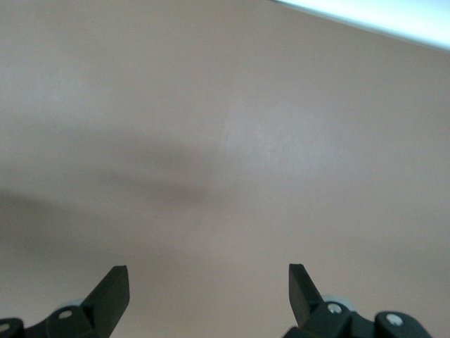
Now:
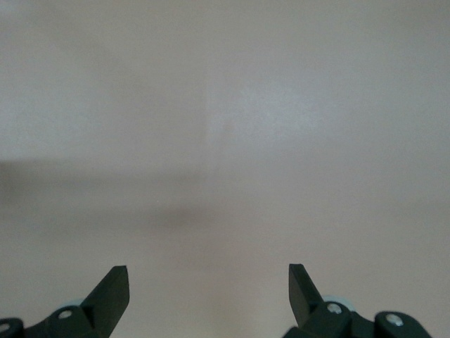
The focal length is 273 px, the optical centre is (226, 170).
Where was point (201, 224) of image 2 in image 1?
[173, 292]
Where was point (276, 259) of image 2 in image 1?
out of view
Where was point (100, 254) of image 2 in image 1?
[44, 299]
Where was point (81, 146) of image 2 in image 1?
[54, 169]
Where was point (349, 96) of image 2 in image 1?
[377, 190]
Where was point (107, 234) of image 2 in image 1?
[60, 278]
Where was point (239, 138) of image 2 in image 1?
[242, 207]
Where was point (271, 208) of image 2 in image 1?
[258, 294]
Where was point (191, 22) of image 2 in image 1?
[220, 62]
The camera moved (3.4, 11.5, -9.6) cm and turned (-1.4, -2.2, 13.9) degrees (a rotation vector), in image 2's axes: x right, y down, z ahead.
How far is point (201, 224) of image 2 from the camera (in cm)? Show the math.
Same point in image 1: (173, 292)
Lens distortion: small
Without the rotation = (173, 292) rotated by (1.4, 2.2, -13.9) degrees = (214, 291)
Parallax in y = 291 - 224 = 67 px
Pixels from centre = 291 - 170 = 121 px
Depth = (focal length * move down - pixels from centre * move ahead) / parallax = (273 * 11.5 - 121 * (-9.6)) / 67 = (3139.5 - (-1161.6)) / 67 = 4301.1 / 67 = 64.2 cm
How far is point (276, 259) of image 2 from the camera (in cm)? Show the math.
Same point in image 1: out of view, so can't triangulate
Depth: about 63.8 cm
